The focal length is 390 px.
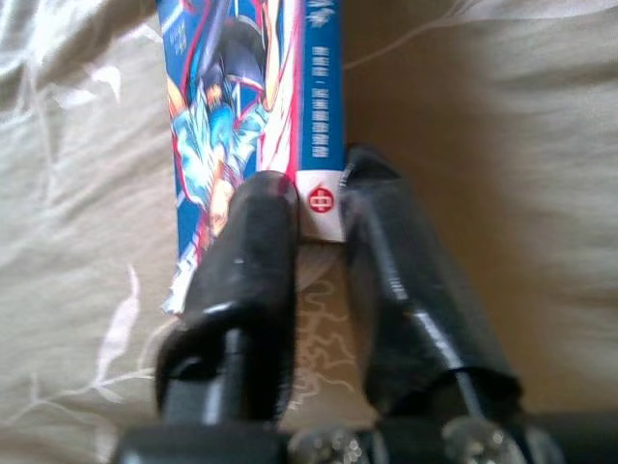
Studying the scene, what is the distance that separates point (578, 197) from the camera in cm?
11.0

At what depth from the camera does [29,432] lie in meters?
0.245

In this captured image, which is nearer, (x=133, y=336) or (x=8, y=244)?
(x=133, y=336)

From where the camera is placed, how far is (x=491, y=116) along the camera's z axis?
123 millimetres

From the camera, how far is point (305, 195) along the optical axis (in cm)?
8.2

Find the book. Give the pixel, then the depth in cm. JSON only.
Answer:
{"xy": [251, 115], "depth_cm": 14.4}

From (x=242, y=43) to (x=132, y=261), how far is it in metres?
0.133

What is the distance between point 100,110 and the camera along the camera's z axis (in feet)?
0.797

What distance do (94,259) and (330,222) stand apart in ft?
0.657

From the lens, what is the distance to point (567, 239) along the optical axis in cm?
11.0

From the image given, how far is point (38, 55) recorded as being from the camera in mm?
277

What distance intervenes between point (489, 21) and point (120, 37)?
8.57 inches

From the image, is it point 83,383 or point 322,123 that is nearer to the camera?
point 322,123

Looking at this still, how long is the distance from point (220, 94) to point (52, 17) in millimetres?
196

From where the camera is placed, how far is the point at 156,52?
224 millimetres

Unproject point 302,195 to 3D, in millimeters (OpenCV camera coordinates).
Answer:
(-1, -7, 82)

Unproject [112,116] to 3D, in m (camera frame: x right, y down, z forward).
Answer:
(-0.120, -0.070, 0.237)

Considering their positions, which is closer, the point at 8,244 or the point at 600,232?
the point at 600,232
